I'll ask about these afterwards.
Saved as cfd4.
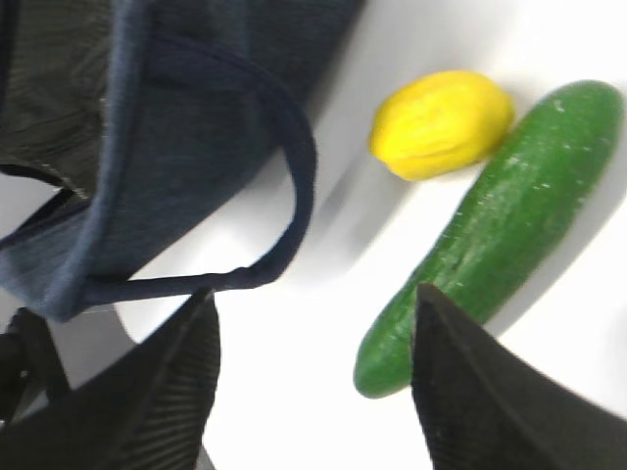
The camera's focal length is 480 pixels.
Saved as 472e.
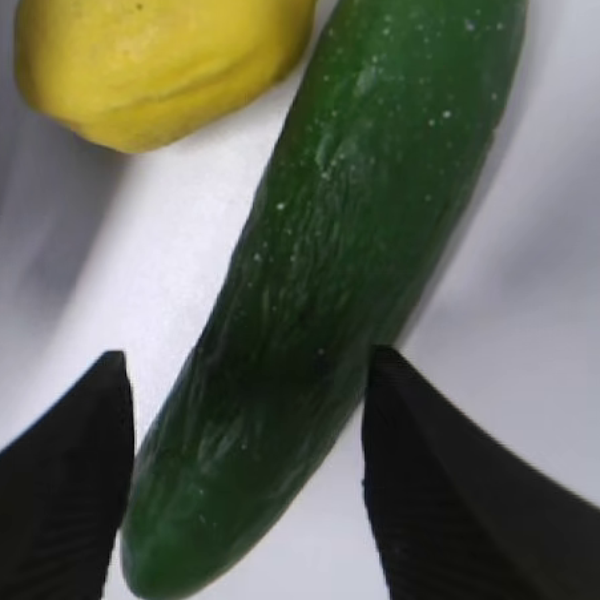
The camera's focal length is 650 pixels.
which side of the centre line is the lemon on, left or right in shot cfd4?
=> right
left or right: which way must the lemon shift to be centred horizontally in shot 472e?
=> right
